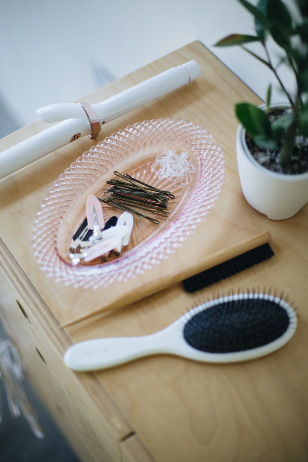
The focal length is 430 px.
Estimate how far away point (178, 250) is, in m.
0.453
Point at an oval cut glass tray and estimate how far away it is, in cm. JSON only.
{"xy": [144, 232], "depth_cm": 47.2}
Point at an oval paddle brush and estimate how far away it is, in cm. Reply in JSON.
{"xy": [200, 334], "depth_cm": 39.2}
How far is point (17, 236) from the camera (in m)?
0.471
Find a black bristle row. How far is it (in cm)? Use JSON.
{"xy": [228, 268], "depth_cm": 43.8}
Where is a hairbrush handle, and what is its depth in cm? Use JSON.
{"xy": [179, 275], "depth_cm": 42.6}
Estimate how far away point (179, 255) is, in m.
0.450
